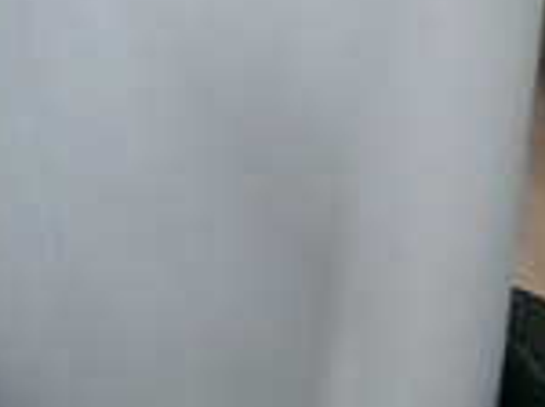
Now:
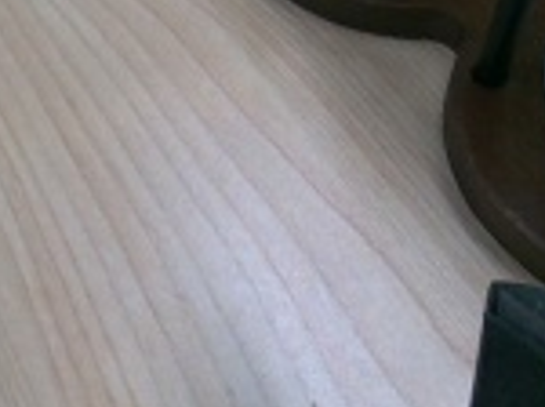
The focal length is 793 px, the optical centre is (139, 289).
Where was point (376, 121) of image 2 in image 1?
out of view
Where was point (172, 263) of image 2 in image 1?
out of view
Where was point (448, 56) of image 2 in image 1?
out of view
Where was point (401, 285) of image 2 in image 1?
out of view
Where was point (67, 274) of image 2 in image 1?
out of view
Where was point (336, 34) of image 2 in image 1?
out of view
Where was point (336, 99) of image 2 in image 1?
out of view
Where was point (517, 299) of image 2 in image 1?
on the gripper
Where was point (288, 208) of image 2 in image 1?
out of view
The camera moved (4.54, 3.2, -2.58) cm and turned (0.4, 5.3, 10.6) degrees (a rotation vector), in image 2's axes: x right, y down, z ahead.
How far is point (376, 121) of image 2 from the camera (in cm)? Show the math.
Same point in image 1: out of view, so can't triangulate
Estimated depth ~ 19.8 cm
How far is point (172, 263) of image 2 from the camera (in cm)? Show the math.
Same point in image 1: out of view, so can't triangulate
Estimated depth ~ 18.6 cm
